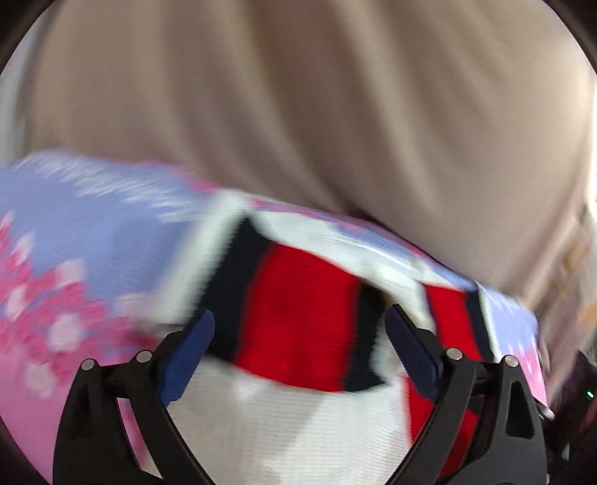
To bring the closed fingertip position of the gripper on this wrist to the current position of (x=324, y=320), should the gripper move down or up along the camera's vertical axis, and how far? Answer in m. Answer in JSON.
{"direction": "down", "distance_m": 0.036}

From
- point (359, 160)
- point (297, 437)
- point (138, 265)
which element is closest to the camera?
point (297, 437)

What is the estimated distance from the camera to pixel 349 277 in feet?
0.822

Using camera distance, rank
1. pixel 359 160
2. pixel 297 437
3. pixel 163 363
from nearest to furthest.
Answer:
pixel 163 363
pixel 297 437
pixel 359 160

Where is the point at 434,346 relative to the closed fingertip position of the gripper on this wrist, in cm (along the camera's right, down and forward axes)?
(5.4, 0.6, -5.8)

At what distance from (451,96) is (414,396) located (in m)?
0.384

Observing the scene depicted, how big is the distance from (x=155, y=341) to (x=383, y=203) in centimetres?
36.6

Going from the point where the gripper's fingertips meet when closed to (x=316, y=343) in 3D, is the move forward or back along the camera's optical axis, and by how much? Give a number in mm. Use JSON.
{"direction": "forward", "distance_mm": 56}

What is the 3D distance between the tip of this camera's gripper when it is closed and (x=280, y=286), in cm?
8.3

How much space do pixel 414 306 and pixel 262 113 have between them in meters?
0.335

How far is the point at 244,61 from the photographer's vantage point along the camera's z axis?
230mm

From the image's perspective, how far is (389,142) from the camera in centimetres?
28.6

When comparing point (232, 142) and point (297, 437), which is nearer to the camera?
point (297, 437)

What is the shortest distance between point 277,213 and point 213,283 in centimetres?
11.9

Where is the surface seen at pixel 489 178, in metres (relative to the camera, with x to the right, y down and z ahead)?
(0.342, -0.116, 0.290)

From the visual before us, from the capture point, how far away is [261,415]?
12.8cm

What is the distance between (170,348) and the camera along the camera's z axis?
0.234 ft

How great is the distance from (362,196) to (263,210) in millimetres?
184

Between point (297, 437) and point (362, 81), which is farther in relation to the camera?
point (362, 81)

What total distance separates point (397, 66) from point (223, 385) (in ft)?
1.268

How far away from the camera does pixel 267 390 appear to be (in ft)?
0.473

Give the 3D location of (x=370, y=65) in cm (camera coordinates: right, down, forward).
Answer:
(9.3, -22.6, 21.4)

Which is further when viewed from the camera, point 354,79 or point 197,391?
point 354,79

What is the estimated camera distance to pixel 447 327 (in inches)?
10.41

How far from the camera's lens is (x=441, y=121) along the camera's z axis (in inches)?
9.97

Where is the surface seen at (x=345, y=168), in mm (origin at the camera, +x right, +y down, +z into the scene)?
(74, -117, 335)

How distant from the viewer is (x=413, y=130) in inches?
10.66
